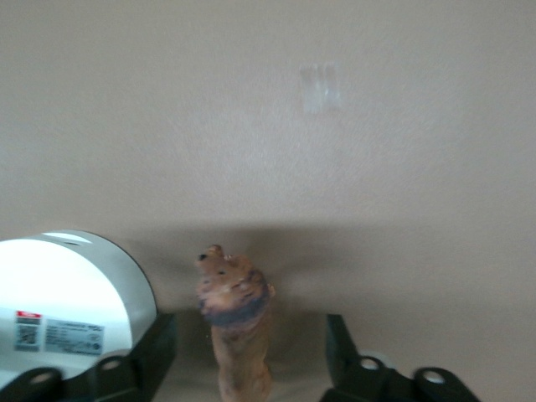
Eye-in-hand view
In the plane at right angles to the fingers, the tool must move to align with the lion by 5mm to the left and 25mm up.
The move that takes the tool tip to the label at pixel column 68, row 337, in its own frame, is 108mm to the left, 18mm down and 23mm forward.
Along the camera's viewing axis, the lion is 141mm out.
